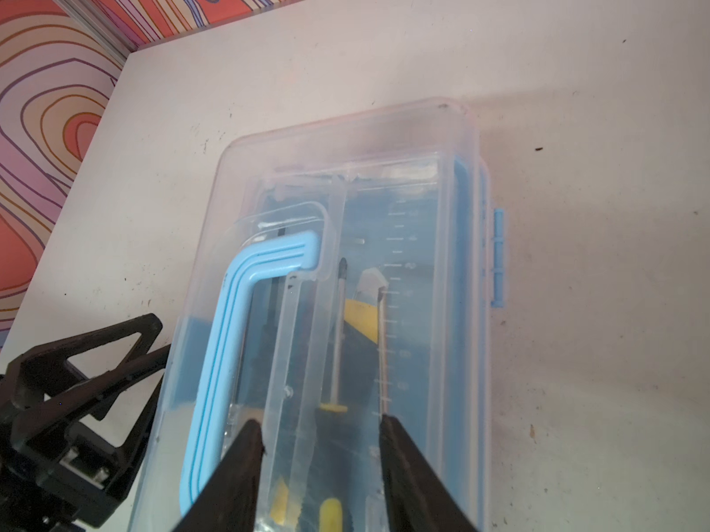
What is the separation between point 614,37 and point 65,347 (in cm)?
45.0

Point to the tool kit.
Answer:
(414, 207)

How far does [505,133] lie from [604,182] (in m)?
0.074

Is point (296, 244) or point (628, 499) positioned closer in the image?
point (296, 244)

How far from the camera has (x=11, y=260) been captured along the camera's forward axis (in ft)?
1.451

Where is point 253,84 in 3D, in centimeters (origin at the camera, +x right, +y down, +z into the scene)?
(-13.5, -22.5, 37.8)

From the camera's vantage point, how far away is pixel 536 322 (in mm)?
212

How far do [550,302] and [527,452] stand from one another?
0.288 feet

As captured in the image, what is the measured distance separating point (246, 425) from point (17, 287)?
0.678 meters

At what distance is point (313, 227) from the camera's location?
0.462 ft

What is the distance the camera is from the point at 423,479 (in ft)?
0.227

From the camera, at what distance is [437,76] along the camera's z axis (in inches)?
11.52

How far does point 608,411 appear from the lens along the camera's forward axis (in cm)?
19.0

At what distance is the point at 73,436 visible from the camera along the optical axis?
0.130 meters

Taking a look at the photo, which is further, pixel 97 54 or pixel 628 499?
pixel 97 54

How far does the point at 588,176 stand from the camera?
0.752 ft

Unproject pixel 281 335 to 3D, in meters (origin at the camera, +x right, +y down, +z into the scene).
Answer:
(-0.032, 0.028, 0.123)

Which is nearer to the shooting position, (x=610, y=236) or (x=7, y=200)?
(x=610, y=236)
